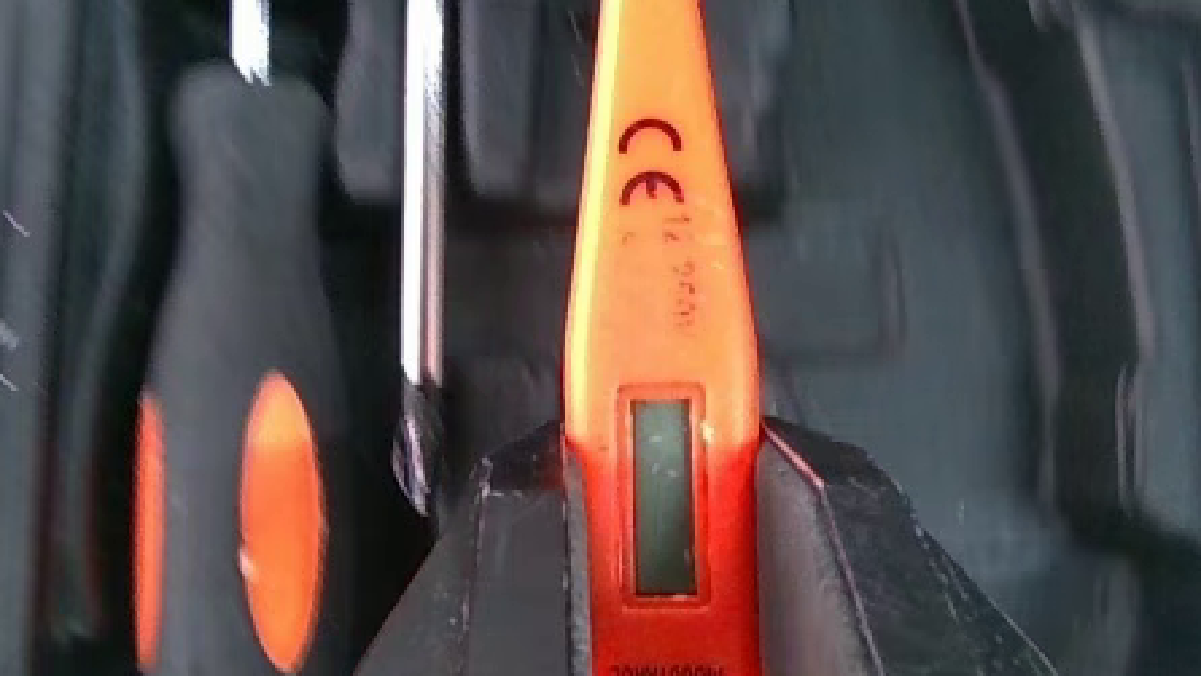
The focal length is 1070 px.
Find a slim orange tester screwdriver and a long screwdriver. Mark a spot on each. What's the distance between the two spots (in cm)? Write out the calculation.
Slim orange tester screwdriver: at (663, 386), depth ≈ 9.0 cm
Long screwdriver: at (243, 531), depth ≈ 11.2 cm
Offset across the image ≈ 4.5 cm
Depth offset = 11.2 − 9.0 = 2.2 cm
Distance = √(offset across the image² + depth offset²) = √(4.5² + 2.2²) = 5.0 cm
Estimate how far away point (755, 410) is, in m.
0.091
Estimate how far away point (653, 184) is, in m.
0.092
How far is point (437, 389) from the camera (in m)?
0.122
